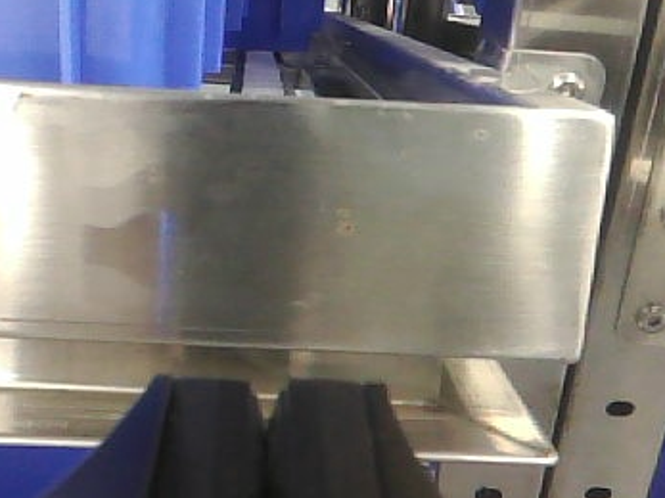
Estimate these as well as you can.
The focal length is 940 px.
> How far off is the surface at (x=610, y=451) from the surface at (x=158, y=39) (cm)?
Roughly 29.7 cm.
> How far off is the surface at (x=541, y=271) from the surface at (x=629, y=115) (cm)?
Roughly 15.6 cm.
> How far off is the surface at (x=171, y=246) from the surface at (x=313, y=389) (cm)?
Roughly 14.4 cm.
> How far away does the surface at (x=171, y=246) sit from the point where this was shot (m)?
Roughly 0.247 m.
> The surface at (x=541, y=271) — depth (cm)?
Roughly 26.2 cm.
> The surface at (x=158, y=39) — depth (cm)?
Roughly 26.3 cm.
